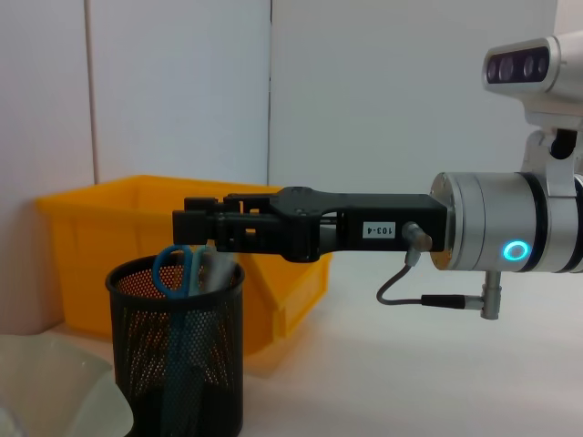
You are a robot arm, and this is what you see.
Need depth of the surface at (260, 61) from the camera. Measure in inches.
Around 32.9 inches

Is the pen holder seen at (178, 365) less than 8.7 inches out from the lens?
Nope

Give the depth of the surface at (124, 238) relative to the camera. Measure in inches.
Around 17.3 inches

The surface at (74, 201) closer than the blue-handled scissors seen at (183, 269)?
Nope

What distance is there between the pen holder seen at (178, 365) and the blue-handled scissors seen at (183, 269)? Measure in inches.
Around 2.8 inches

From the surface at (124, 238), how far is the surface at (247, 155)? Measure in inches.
Around 16.5 inches

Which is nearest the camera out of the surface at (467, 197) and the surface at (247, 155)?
The surface at (467, 197)

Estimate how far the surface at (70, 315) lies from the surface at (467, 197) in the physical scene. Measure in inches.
Around 14.1 inches

